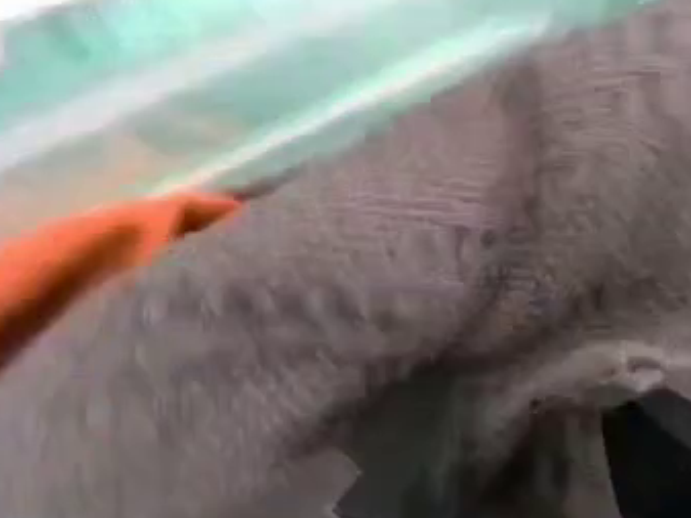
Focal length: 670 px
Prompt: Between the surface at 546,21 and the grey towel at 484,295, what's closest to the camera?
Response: grey towel at 484,295

